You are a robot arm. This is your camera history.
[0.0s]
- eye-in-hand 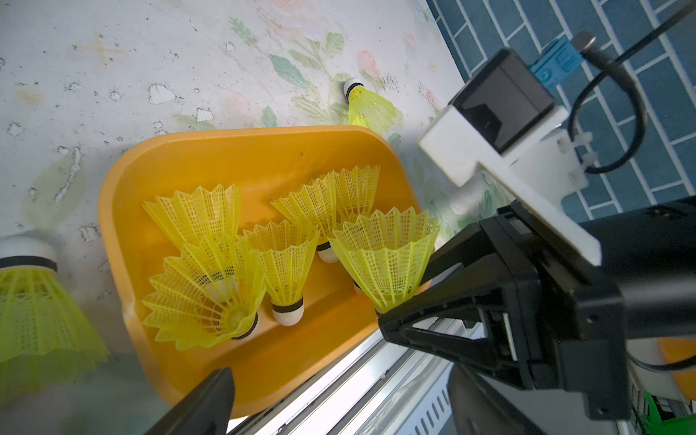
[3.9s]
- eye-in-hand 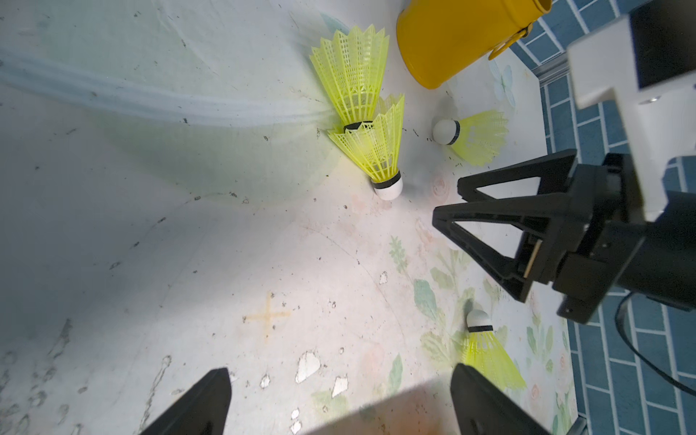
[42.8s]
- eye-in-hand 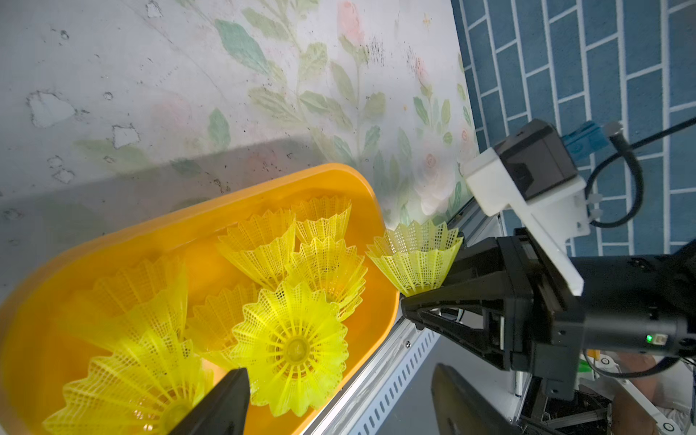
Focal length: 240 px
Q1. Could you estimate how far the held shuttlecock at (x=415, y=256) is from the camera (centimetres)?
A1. Roughly 18.7 cm.

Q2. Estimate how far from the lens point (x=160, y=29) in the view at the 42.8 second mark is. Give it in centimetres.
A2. Its depth is about 18.5 cm.

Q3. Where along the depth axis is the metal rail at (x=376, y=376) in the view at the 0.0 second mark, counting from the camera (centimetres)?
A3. It's about 25.4 cm away.

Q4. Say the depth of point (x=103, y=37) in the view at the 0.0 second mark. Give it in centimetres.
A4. Looks like 20.3 cm.

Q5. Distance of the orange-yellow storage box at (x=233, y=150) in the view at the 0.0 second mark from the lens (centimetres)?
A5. It's about 18.2 cm away.

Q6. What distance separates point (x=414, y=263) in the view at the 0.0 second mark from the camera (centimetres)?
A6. Its depth is about 14.2 cm.

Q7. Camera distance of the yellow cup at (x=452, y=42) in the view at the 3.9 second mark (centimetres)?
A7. Close to 24.8 cm.

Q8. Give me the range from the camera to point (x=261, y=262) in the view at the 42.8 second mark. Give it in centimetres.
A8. The camera is 18.9 cm from point (x=261, y=262) in the view at the 42.8 second mark.

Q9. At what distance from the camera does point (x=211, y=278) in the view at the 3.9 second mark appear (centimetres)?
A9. Depth: 15.0 cm.

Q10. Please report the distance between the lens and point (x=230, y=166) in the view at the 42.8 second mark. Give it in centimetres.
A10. Maybe 21.5 cm.

